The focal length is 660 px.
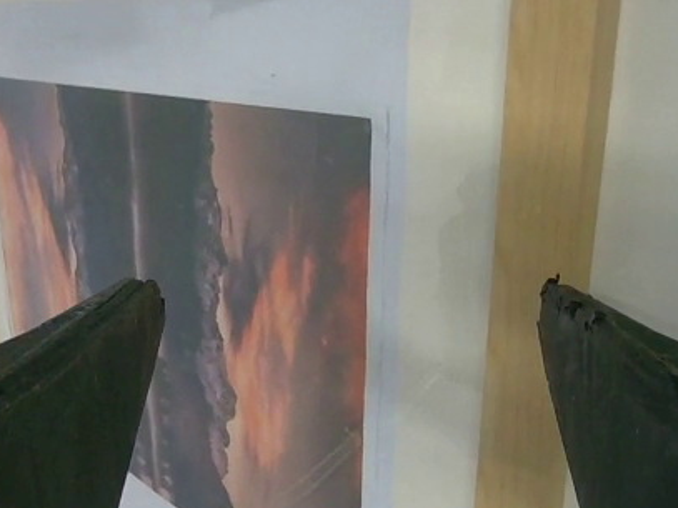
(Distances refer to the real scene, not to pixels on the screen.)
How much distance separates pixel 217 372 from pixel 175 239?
6.0 centimetres

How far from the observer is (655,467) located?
93 mm

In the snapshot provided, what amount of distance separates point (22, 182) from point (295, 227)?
22.0 centimetres

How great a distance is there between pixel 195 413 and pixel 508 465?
158 millimetres

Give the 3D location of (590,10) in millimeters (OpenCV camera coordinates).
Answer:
(58, -56, 146)

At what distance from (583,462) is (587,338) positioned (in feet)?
0.077

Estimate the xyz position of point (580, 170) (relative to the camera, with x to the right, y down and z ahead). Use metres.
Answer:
(0.059, -0.020, 0.157)

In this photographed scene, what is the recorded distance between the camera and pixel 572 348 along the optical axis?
12.8cm

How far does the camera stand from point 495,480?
20.0 cm

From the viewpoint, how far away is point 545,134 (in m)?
0.161

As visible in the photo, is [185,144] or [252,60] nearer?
[252,60]

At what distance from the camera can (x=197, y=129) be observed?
0.257m

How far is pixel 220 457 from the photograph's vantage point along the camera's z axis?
0.976 ft

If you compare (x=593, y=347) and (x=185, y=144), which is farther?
(x=185, y=144)

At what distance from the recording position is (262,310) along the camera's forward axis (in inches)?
10.06

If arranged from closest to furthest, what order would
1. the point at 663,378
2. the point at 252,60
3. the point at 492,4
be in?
the point at 663,378, the point at 492,4, the point at 252,60

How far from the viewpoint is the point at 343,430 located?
0.240 m

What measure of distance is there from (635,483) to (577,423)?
2.6 cm

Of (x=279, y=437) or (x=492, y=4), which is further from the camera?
(x=279, y=437)

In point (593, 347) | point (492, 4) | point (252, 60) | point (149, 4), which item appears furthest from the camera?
point (149, 4)

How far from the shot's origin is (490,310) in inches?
7.36

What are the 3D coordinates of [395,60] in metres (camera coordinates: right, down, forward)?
(0.017, -0.057, 0.191)

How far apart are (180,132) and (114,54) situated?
5.6 cm
